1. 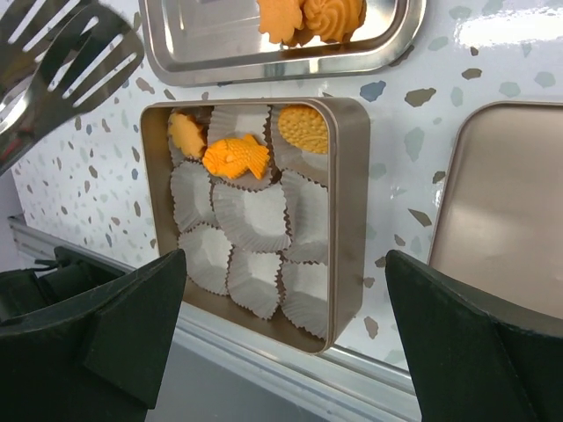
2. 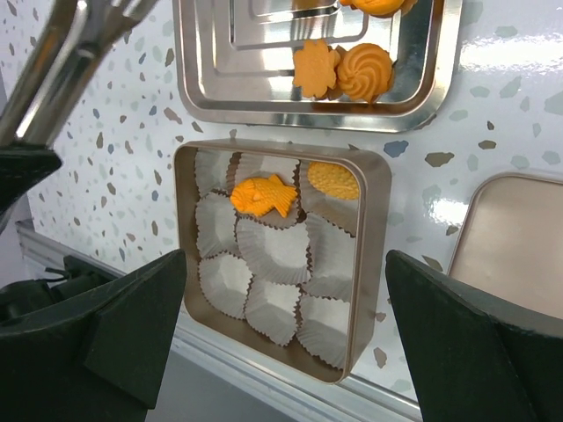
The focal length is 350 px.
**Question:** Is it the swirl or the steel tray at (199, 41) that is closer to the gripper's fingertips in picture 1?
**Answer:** the swirl

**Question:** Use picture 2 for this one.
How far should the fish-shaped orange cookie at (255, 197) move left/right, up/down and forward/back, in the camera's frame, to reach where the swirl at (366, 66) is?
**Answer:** right by 8.5 centimeters; up by 9.0 centimeters; back by 6.5 centimeters

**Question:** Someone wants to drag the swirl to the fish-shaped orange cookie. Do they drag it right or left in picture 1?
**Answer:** left

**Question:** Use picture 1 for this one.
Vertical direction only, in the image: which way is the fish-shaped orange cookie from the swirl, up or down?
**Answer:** down

